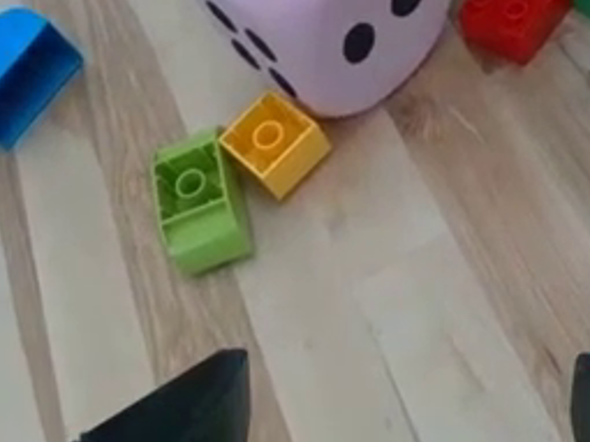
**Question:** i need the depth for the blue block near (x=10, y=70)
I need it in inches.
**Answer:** around 15.1 inches

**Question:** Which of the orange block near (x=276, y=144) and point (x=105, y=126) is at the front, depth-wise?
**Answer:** the orange block near (x=276, y=144)

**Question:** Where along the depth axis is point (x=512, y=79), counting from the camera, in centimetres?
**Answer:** around 31.1 centimetres

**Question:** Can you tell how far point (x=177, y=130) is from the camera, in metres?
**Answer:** around 0.366 metres

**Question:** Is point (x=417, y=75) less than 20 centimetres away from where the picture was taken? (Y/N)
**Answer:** N

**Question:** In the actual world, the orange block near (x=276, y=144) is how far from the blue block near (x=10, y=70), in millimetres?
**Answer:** around 157 millimetres

